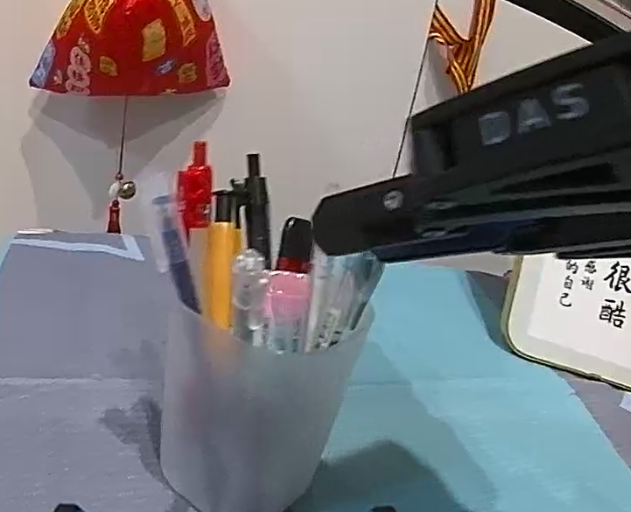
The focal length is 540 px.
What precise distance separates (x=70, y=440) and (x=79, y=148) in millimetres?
460

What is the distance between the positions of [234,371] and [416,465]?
144 mm

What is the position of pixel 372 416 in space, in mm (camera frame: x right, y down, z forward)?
(34, 90, 297)

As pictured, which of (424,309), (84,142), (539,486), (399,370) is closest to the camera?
(539,486)

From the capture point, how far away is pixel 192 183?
189 mm

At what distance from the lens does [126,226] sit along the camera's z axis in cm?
65.0

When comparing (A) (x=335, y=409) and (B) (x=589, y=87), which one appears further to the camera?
(A) (x=335, y=409)

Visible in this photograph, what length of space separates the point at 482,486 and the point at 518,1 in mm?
637

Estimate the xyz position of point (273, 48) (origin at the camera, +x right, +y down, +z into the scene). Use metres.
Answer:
(-0.041, -0.246, 0.598)

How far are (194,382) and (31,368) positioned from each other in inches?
5.34

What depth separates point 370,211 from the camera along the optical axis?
15.2 centimetres

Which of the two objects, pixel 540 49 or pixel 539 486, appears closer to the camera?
pixel 539 486

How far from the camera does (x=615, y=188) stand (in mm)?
92

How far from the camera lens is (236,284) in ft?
0.662

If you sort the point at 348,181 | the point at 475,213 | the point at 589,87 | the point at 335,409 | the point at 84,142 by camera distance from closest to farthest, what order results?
the point at 589,87 < the point at 475,213 < the point at 335,409 < the point at 84,142 < the point at 348,181

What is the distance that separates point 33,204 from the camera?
605mm

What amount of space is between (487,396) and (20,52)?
1.919ft

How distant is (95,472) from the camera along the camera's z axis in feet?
0.691

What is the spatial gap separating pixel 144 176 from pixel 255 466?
50.9 centimetres

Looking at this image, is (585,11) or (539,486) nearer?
(539,486)

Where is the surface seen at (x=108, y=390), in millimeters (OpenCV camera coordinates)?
(-109, 69, 262)

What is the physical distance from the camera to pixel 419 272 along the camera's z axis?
19.77 inches

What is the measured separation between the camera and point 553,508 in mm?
261
